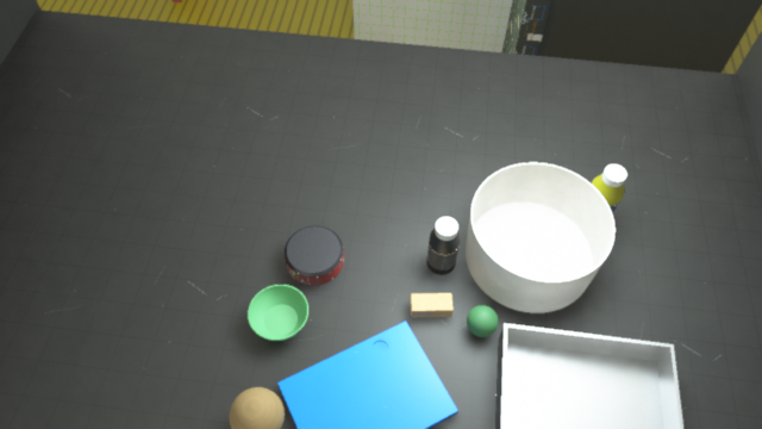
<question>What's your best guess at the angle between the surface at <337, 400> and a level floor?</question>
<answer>roughly 0 degrees</answer>
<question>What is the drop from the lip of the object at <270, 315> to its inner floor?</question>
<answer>roughly 2.6 cm</answer>
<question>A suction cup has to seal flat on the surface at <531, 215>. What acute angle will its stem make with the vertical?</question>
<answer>roughly 0 degrees</answer>
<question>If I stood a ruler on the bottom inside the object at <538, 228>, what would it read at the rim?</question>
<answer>roughly 9.4 cm</answer>
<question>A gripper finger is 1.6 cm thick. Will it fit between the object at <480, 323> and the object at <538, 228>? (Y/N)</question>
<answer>Y</answer>
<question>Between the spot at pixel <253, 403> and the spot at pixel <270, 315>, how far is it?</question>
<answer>roughly 15.6 cm</answer>
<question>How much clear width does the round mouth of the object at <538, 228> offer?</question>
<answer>roughly 19.1 cm</answer>
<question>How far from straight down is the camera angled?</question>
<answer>roughly 34 degrees</answer>
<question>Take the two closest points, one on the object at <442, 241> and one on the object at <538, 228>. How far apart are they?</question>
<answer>roughly 1.4 cm</answer>
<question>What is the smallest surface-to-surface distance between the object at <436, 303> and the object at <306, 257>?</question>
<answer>roughly 11.1 cm</answer>
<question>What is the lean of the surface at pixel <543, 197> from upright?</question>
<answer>roughly 2 degrees</answer>
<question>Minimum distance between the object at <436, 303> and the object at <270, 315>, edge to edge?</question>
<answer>roughly 14.1 cm</answer>
